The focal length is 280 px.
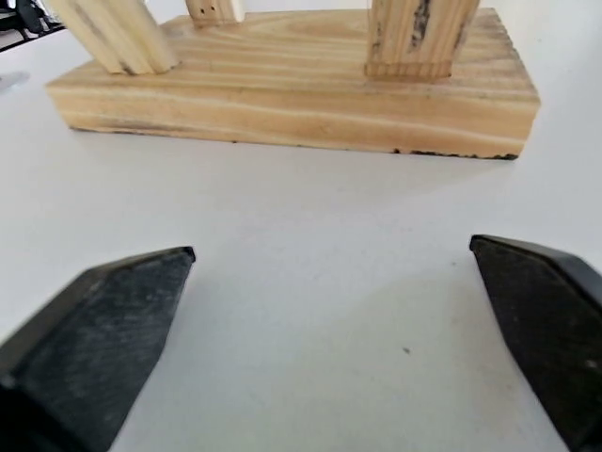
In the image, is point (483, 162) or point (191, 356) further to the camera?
point (483, 162)

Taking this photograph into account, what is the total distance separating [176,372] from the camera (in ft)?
0.28

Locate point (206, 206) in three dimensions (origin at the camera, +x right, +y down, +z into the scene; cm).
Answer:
(-5.1, -1.6, 13.3)

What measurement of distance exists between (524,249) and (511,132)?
0.09m

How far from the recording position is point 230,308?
0.10 meters

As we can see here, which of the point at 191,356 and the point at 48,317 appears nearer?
the point at 48,317

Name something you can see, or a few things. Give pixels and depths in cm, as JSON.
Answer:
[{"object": "seat board", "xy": [292, 89], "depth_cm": 14.1}]

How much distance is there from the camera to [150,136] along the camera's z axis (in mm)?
177

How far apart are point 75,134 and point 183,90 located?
0.287ft

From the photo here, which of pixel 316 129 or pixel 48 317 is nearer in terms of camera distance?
pixel 48 317

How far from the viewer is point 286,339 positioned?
0.09 metres

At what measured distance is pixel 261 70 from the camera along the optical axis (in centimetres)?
16.2

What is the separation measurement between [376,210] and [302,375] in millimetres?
73

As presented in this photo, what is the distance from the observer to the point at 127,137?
177 millimetres

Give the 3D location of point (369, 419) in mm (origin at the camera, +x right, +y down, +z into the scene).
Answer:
(15, 49, 77)

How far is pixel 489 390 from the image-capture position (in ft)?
0.26

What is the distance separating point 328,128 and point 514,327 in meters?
0.12

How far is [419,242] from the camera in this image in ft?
0.37
